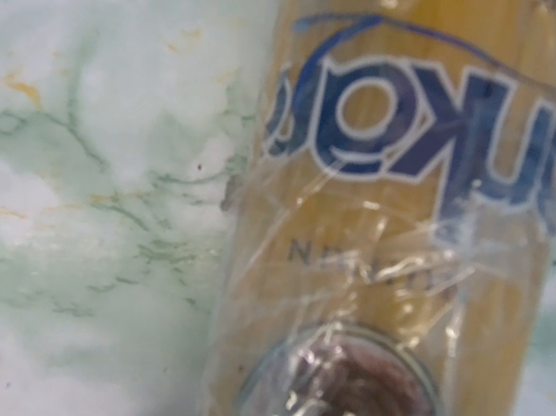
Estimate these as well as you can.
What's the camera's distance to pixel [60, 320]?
9.2 centimetres.
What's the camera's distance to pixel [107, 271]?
9.4 centimetres.
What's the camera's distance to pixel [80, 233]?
9.4 centimetres.
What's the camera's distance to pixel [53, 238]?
9.4 centimetres.
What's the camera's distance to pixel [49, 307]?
9.2 centimetres.
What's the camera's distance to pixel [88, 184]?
9.6 centimetres.
